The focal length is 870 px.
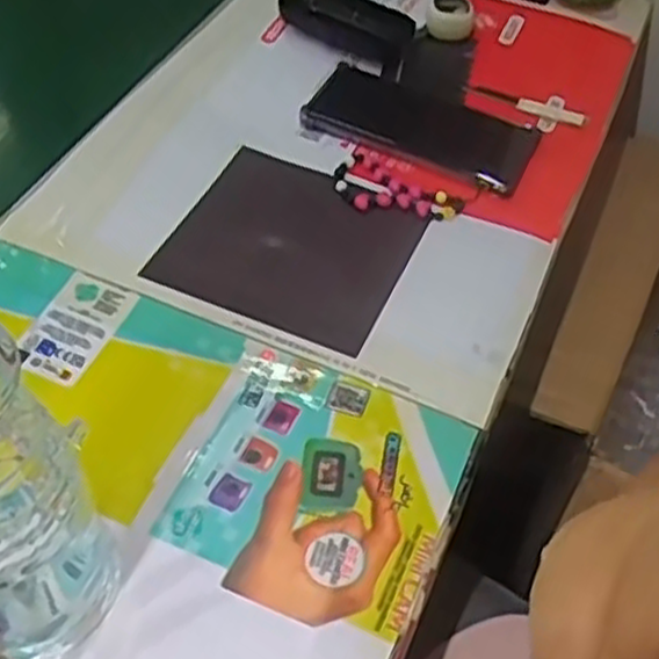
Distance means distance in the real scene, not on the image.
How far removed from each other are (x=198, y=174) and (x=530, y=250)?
0.241m

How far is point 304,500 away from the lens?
45.6 centimetres

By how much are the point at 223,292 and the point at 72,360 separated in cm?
9.6

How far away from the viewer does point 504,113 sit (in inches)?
26.04

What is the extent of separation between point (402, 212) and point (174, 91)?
211 mm

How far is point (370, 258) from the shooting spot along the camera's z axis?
1.860ft

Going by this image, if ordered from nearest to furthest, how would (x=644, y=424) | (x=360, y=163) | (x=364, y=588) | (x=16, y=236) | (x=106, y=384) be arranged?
(x=364, y=588) → (x=106, y=384) → (x=16, y=236) → (x=360, y=163) → (x=644, y=424)

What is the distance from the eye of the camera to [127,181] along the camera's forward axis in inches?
23.98

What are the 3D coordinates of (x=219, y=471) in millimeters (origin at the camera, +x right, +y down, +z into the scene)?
(-57, 75, 465)

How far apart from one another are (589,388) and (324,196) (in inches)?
9.87

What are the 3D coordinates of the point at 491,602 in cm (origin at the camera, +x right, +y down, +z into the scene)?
(10.9, 18.4, 58.9)

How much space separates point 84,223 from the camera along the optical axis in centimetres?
57.3

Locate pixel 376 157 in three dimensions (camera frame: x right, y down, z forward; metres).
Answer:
(0.034, -0.124, 0.624)

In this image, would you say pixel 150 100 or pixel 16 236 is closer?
pixel 16 236

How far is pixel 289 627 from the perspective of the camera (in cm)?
41.6

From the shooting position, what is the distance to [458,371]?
508 millimetres

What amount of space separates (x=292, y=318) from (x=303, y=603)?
17.3 cm

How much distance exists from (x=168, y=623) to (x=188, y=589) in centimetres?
1.8

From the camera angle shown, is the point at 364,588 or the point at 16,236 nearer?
the point at 364,588

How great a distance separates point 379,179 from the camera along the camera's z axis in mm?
612

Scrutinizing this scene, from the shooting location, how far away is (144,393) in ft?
1.630

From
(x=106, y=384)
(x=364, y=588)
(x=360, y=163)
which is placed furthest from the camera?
(x=360, y=163)

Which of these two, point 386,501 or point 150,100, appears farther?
point 150,100
